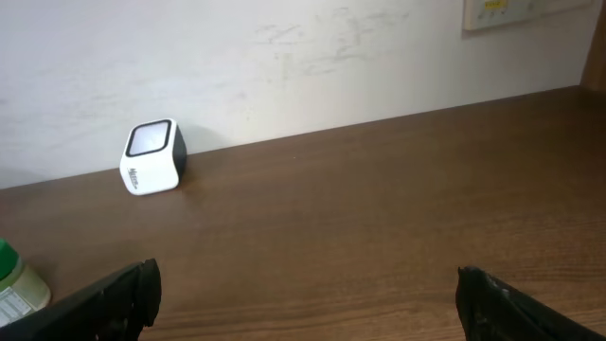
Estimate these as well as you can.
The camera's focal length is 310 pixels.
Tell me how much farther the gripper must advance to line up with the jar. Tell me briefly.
Still 0.158 meters.
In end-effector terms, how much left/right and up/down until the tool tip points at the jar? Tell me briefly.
0.282 meters left and 0.169 meters down.
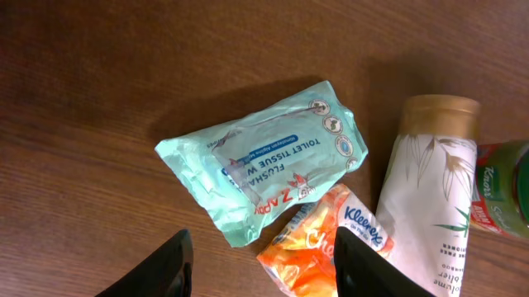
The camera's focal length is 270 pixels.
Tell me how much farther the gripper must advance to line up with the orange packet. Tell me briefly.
Still 0.047 meters.
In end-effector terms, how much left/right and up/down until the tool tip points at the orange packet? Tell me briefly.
0.020 meters right and 0.062 meters down.
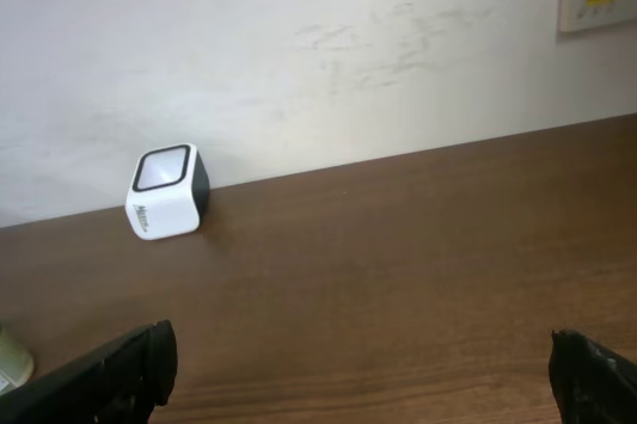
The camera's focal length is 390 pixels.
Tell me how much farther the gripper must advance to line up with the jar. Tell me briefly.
Still 0.156 meters.
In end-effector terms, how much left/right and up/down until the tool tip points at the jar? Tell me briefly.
0.282 meters left and 0.172 meters down.
